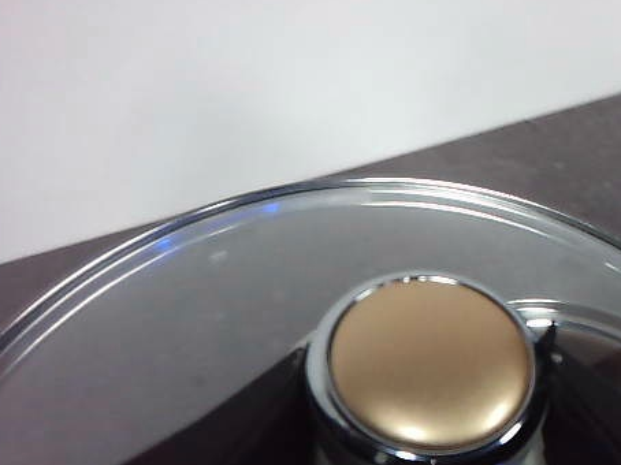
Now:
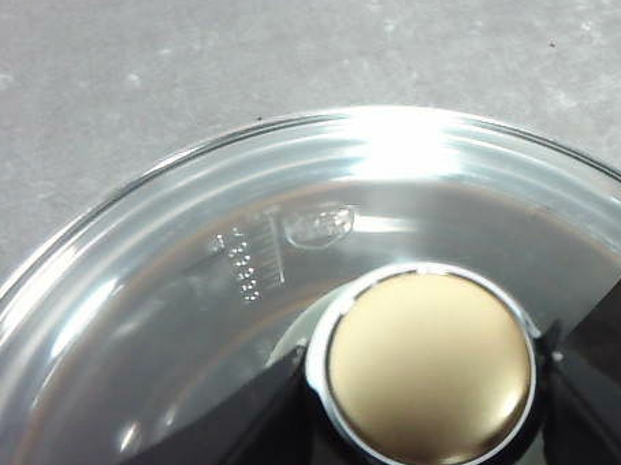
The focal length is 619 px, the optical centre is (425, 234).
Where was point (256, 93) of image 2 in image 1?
hidden
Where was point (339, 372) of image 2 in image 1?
moved
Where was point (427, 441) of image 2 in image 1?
moved
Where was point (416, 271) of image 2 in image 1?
moved
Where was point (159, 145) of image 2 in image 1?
hidden
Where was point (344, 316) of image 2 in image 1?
moved
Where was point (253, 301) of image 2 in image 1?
hidden
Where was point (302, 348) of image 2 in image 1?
on the gripper
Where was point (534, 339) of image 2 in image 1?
on the gripper
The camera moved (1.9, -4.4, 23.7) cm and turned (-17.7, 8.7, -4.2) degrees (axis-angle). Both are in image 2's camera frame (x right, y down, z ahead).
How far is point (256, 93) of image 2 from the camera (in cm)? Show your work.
Same point in image 1: hidden, so can't triangulate
Depth ≈ 41.1 cm
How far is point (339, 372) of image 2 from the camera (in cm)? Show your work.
Same point in image 1: it moved, so can't triangulate
Depth ≈ 10.9 cm
